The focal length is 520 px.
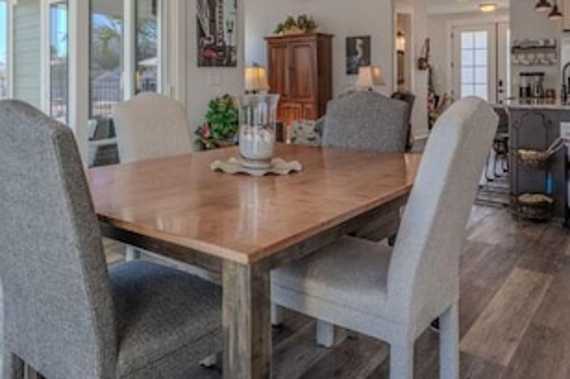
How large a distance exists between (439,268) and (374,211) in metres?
0.24

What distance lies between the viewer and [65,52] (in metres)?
3.19

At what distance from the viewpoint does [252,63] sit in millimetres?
8349

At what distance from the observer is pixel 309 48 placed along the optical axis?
24.1ft

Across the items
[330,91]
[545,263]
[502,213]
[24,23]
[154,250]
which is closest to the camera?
[154,250]

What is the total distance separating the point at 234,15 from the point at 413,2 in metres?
5.25

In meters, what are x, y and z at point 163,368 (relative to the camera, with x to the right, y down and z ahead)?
(-0.30, 0.43, 1.30)

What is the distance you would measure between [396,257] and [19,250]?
3.37 ft

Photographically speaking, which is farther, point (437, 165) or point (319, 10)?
point (319, 10)

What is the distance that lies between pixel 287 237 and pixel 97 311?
18.0 inches

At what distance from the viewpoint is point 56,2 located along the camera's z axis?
3.13 meters

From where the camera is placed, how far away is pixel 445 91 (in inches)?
459

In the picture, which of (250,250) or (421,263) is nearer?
(250,250)

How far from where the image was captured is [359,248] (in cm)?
195

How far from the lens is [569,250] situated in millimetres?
3862

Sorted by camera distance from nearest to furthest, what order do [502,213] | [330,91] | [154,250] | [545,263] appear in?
[154,250] < [545,263] < [502,213] < [330,91]

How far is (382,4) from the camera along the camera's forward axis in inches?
291

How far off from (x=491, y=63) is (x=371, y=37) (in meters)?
4.64

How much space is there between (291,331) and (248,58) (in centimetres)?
661

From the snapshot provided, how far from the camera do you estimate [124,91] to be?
374 centimetres

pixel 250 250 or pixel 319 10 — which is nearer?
pixel 250 250

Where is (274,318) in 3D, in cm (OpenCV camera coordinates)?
(-7, 56, 245)

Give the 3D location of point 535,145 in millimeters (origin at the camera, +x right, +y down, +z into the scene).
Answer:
(1991, -405, 4694)
